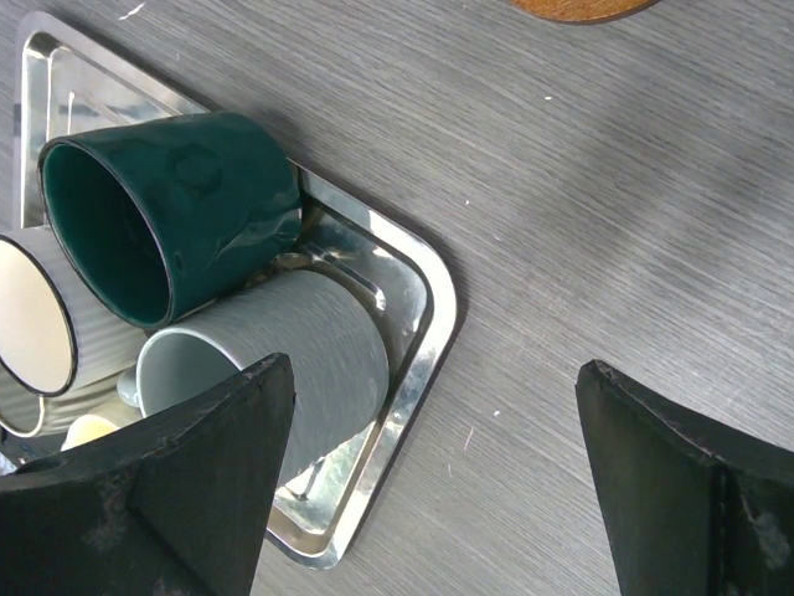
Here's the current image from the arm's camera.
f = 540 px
the steel tray @ (x=84, y=92) lateral side ... left
the white cup @ (x=62, y=342) lateral side ... left
the white cup @ (x=62, y=342) depth estimate ... 26 cm
